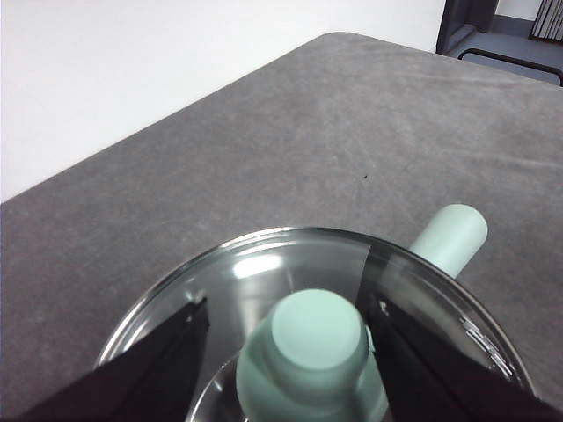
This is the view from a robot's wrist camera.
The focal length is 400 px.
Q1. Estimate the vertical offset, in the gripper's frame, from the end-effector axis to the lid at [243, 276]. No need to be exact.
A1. down: 1 inch

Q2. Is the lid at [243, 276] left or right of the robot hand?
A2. left

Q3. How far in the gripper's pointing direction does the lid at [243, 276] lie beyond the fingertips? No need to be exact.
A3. 3 inches

